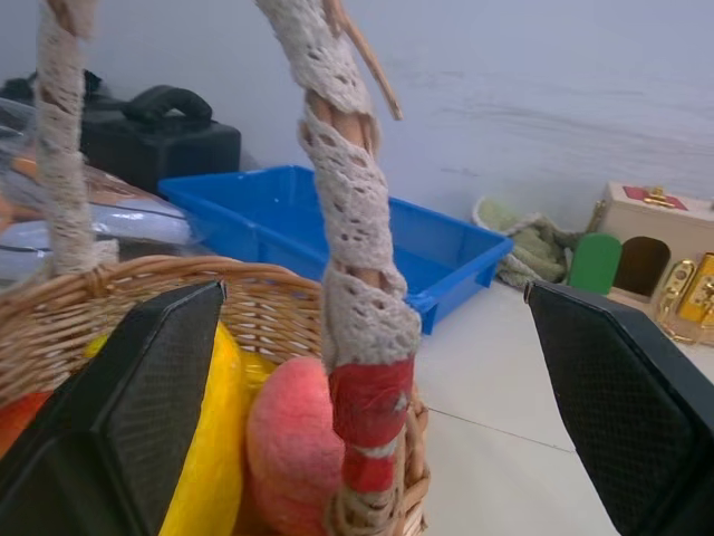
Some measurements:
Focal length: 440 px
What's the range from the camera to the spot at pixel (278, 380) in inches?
7.4 inches.
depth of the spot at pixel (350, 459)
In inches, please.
4.4 inches.
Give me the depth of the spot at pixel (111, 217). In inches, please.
15.4 inches.
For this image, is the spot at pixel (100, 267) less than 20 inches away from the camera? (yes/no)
Yes.
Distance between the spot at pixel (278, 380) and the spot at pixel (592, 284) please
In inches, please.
17.3 inches.
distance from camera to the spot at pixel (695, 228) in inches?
18.0 inches.
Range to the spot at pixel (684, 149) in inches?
21.7 inches.
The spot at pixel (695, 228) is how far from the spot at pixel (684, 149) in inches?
6.2 inches.
